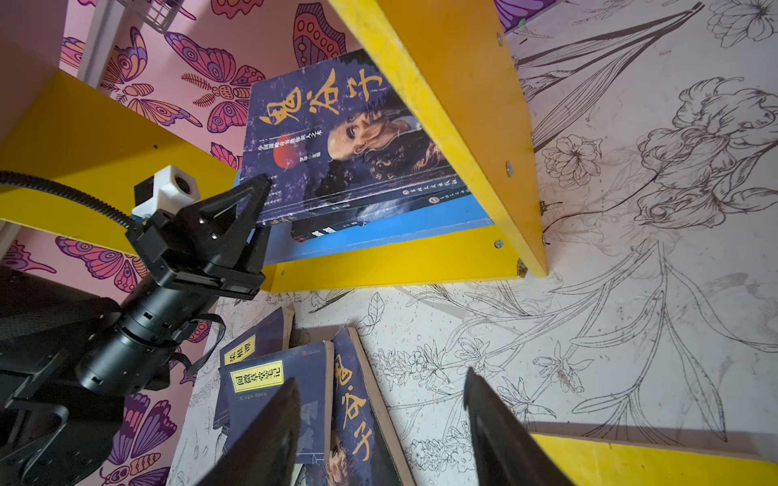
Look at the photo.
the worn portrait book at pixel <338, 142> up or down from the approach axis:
up
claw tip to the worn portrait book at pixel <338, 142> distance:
19.0 cm
